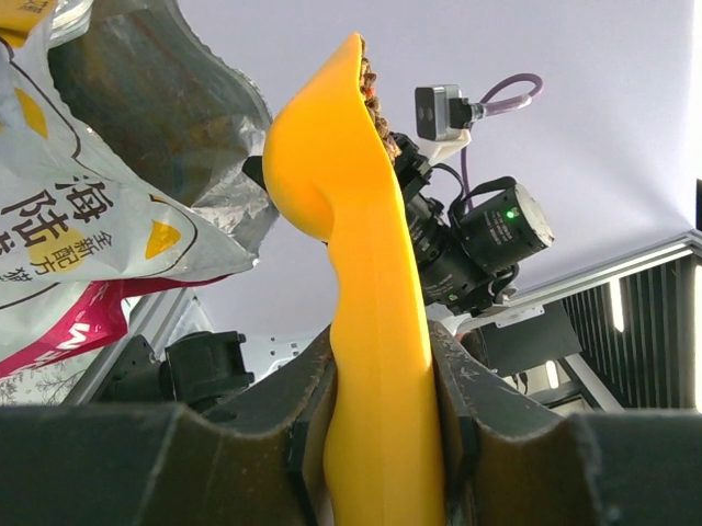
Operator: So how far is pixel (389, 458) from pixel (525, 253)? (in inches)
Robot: The vector from pixel (389, 458) to pixel (525, 253) has a length of 11.9 inches.
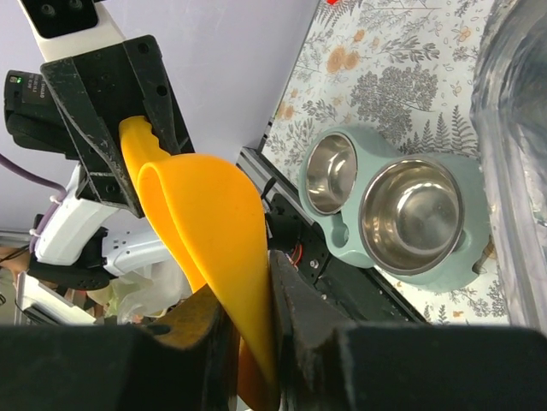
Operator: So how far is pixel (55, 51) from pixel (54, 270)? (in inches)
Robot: The vector from pixel (55, 51) to pixel (54, 270) has a length of 14.7 inches.
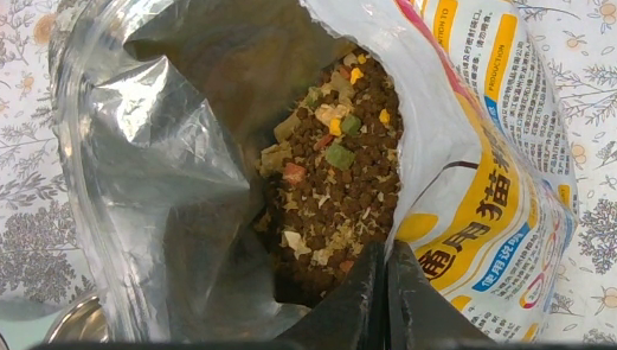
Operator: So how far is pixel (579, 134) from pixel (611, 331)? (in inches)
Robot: The vector from pixel (579, 134) to pixel (611, 331) has a length of 6.2 inches.
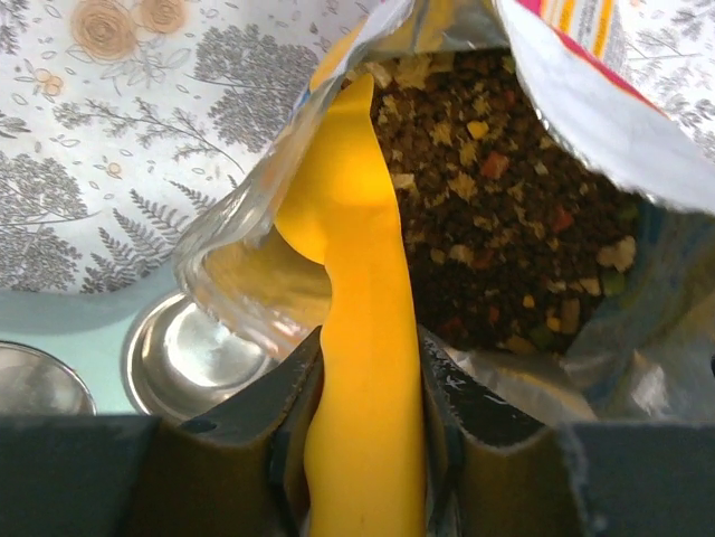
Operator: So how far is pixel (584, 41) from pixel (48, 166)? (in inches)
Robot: The vector from pixel (584, 41) to pixel (48, 166) has a length of 17.5 inches.
